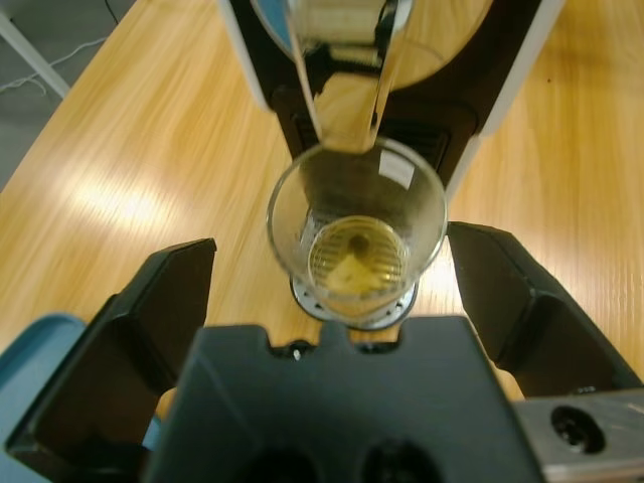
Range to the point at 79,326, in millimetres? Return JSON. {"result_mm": 225}
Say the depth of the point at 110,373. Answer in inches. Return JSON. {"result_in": 2.7}
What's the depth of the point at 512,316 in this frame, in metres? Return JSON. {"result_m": 0.079}
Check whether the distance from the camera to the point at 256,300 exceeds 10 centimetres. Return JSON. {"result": true}
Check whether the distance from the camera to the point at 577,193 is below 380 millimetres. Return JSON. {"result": true}
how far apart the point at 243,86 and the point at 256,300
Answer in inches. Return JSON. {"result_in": 8.8}
